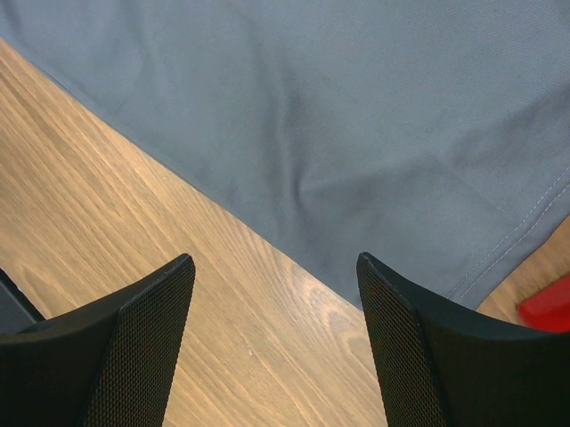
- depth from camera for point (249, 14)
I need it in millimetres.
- 202 millimetres
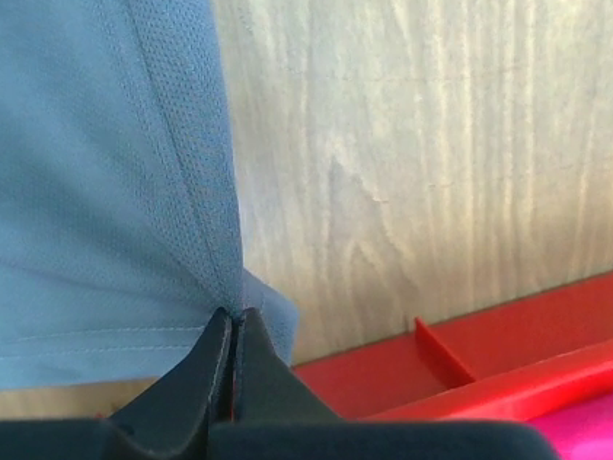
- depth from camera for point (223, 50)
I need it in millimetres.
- 206 millimetres
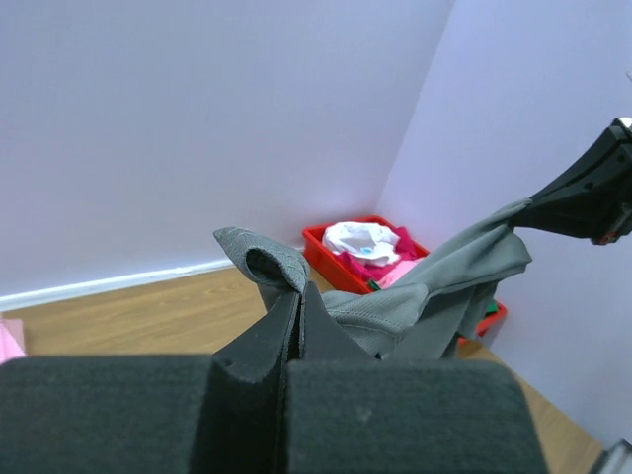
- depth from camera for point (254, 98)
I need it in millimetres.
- 717 millimetres
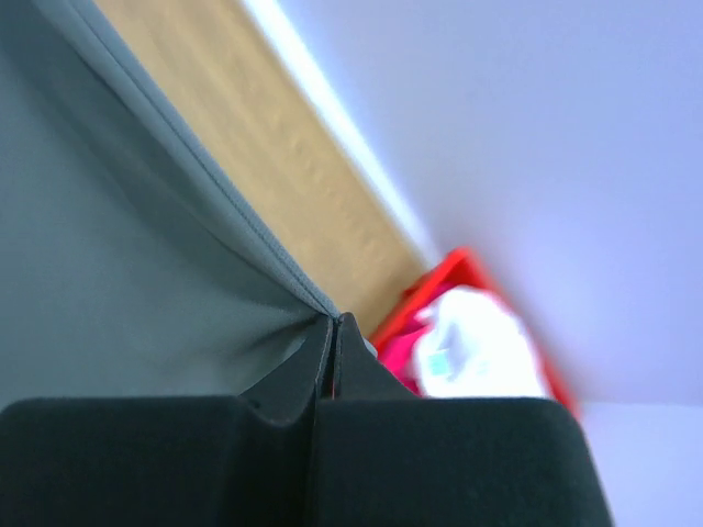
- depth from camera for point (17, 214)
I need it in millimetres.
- 174 millimetres
